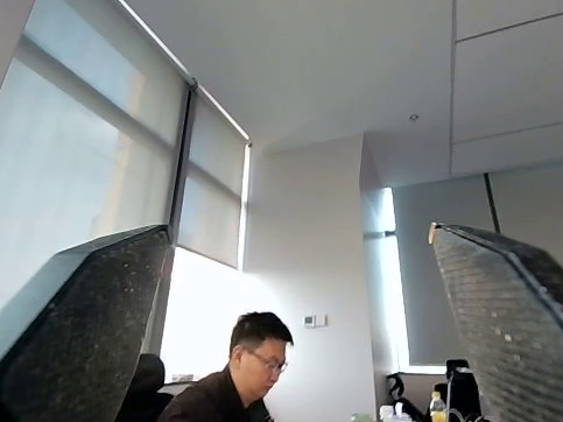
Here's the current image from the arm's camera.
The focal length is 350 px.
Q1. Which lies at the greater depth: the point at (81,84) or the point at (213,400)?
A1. point at (81,84)

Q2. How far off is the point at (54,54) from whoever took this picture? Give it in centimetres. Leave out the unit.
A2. 164.5

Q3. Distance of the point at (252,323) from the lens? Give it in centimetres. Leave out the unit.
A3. 106.5

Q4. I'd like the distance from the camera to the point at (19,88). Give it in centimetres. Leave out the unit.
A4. 147.6

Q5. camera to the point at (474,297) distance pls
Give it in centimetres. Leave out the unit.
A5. 7.8

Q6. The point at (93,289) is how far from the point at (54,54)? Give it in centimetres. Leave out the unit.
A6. 200.5

